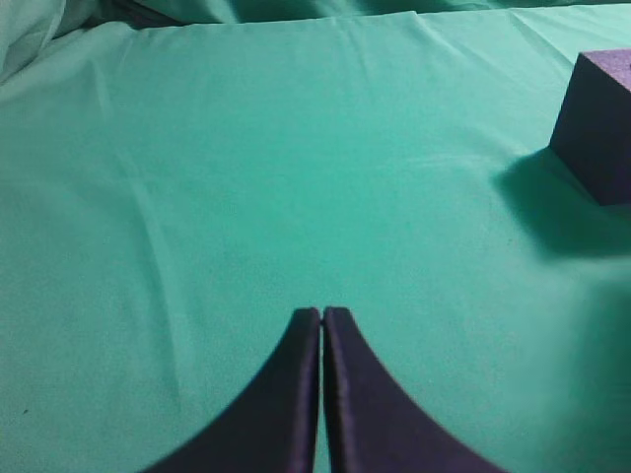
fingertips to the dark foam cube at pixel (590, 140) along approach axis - 24cm
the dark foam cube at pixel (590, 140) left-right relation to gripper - Right
